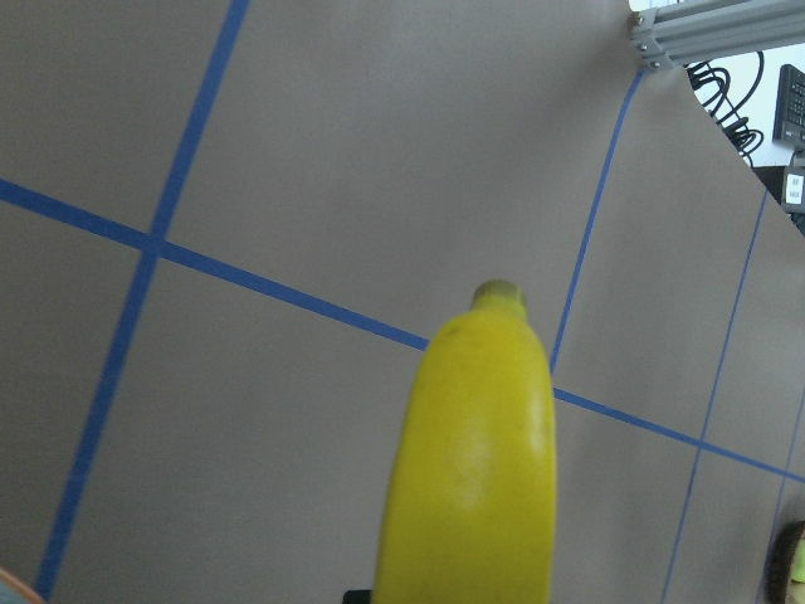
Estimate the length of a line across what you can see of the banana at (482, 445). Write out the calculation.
Actual span ~ 3.3 cm
Endpoints: (402, 439), (553, 451)
Apparent span = sqrt((553 - 402)**2 + (451 - 439)**2) = 151 px
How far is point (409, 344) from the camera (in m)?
0.474
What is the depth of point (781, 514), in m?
1.158
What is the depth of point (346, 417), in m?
0.447
